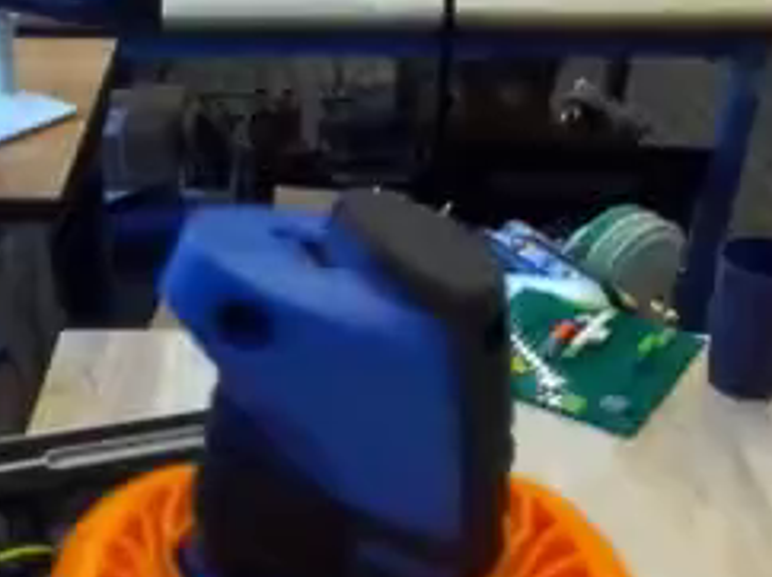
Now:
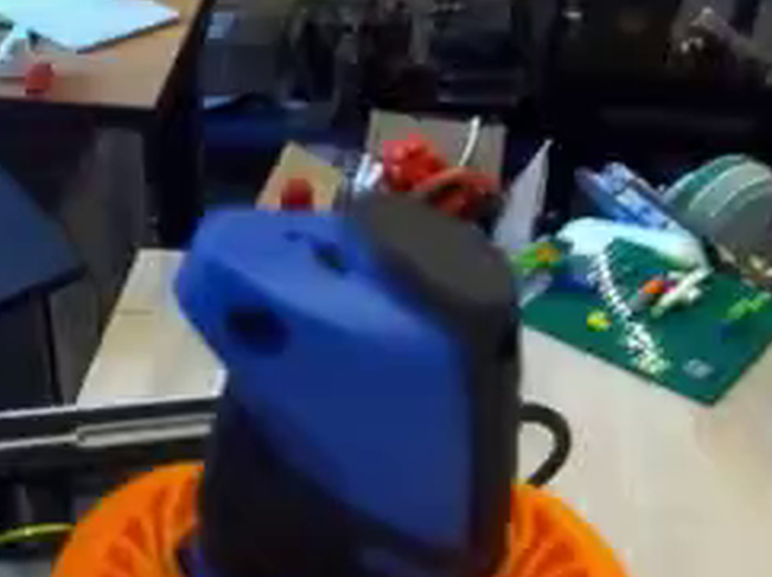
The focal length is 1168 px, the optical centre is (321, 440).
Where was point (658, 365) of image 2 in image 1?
[576, 402]
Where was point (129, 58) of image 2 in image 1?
[30, 153]
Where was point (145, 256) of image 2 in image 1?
[66, 336]
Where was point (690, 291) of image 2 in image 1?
[599, 332]
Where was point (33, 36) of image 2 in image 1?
out of view
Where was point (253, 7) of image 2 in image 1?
[144, 104]
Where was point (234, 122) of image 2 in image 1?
[135, 212]
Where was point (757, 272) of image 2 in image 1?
[658, 313]
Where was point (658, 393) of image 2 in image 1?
[579, 429]
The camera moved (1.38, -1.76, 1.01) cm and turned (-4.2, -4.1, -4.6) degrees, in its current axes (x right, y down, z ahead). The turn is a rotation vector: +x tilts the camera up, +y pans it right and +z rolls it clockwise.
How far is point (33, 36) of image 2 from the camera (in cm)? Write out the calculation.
Match in image 1: out of view, so can't triangulate
Depth ≈ 153.0 cm
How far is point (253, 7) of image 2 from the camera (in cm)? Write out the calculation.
Match in image 1: (144, 104)
Lens distortion: small
Without the rotation = (144, 104) rotated by (4.2, 4.1, 4.6) degrees = (257, 2)
Shift in y = 2 - 7 = -5 px, too small to triangulate
Depth ≈ 275.4 cm
